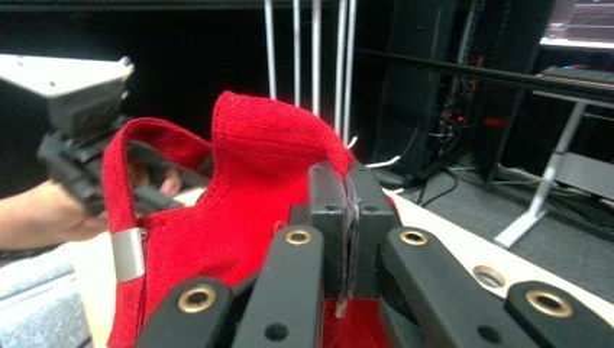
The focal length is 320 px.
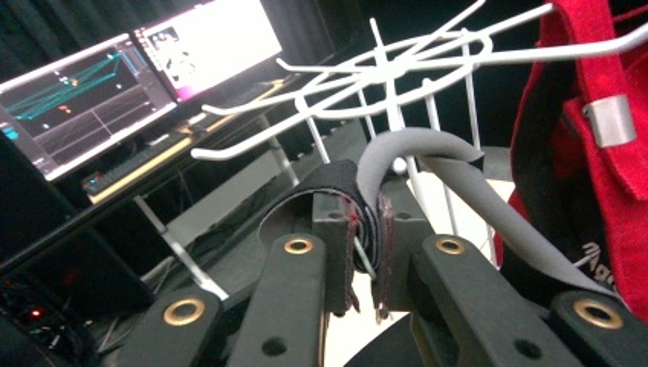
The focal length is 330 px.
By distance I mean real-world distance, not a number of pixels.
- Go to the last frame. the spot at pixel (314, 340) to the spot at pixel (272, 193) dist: 231.5 cm
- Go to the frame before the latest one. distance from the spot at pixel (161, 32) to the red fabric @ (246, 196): 119.7 cm
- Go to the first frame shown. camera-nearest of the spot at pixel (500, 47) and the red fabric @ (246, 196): the red fabric @ (246, 196)
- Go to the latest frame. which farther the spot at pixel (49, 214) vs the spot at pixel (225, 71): the spot at pixel (225, 71)
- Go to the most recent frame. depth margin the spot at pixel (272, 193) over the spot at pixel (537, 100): 211.6 cm
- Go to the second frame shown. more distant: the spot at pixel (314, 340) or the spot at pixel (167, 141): the spot at pixel (167, 141)
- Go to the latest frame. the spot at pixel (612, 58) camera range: 14.5 cm
